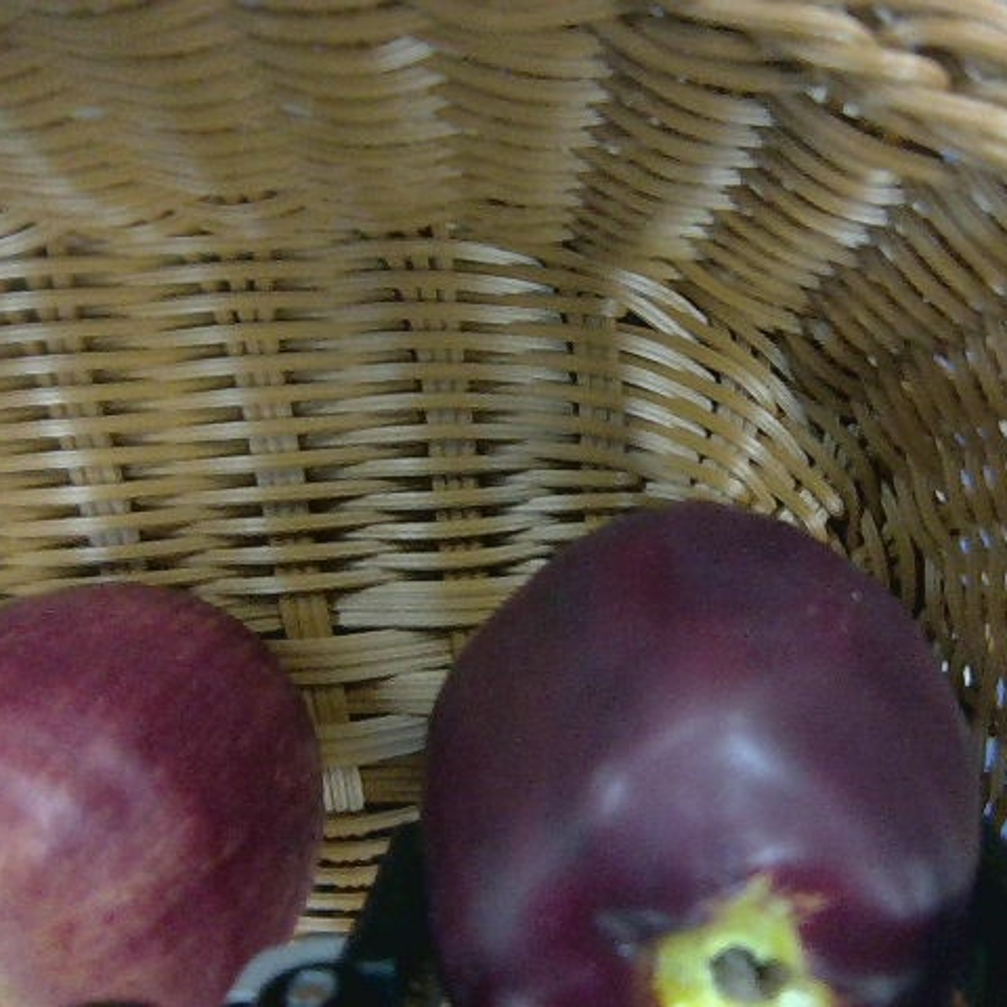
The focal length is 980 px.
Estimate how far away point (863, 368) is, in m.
0.174
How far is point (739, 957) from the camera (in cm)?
10.4
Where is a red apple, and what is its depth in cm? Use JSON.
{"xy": [703, 766], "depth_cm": 10.6}
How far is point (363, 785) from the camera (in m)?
0.187
